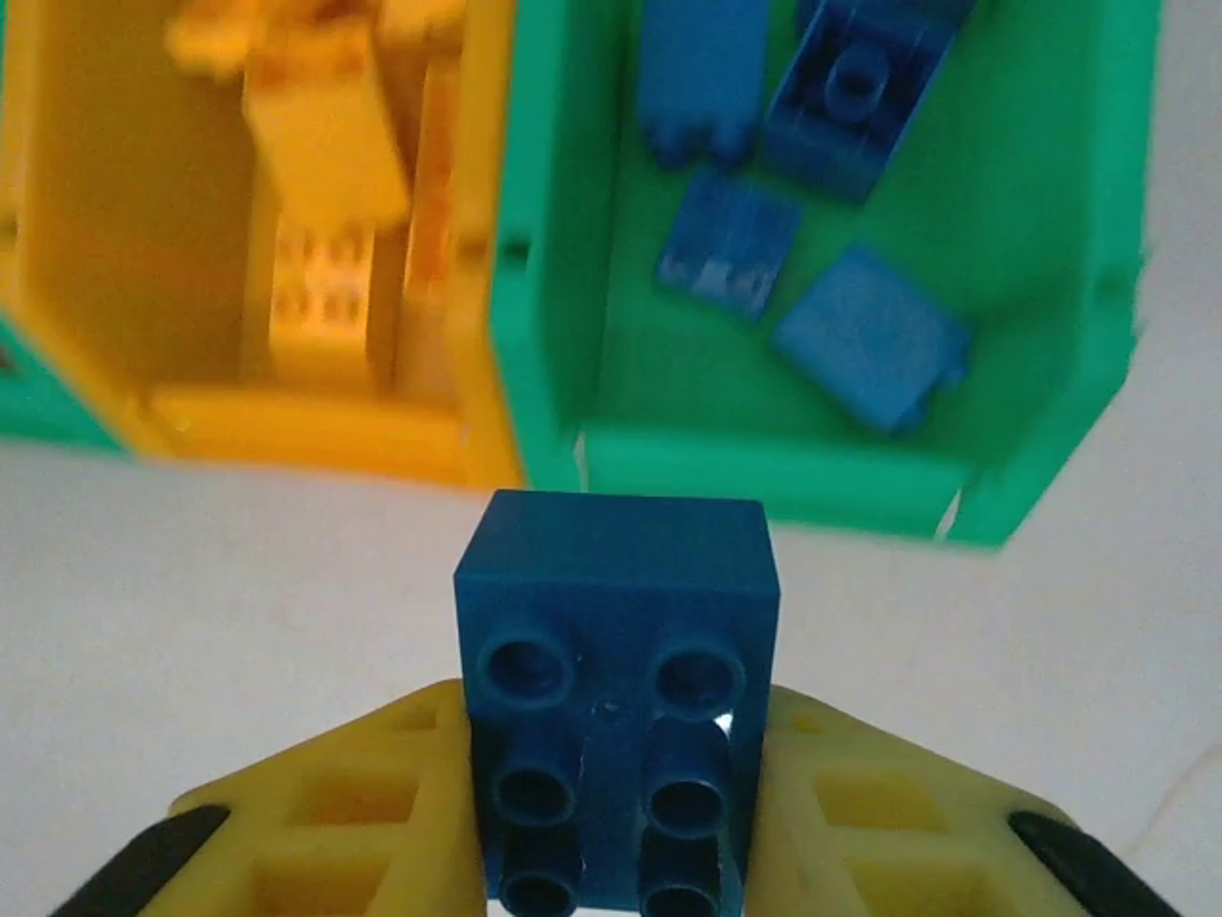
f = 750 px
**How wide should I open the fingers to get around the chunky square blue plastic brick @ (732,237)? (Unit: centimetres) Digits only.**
3.1

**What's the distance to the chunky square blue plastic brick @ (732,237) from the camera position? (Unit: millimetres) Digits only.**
200

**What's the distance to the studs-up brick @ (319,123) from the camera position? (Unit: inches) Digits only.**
7.2

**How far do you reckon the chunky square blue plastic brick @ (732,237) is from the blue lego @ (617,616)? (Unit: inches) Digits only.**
5.9

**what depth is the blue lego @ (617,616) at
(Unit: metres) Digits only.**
0.073

